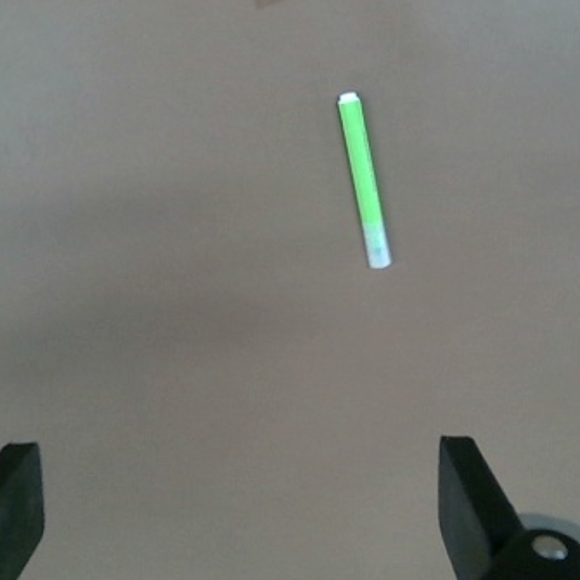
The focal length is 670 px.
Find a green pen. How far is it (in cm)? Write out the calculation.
Location: (364, 179)
Edge pixels: (347, 92), (381, 267)
Size in pixels = sqrt((381 - 347)^2 + (267 - 92)^2) = 178 px
Real size: about 13.5 cm
Distance from the camera = focal length * real size / size in pixels = 670 * 13.5 / 178 = 50.8 cm
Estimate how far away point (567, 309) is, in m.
0.513
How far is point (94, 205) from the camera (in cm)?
52.1
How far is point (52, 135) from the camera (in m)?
0.512
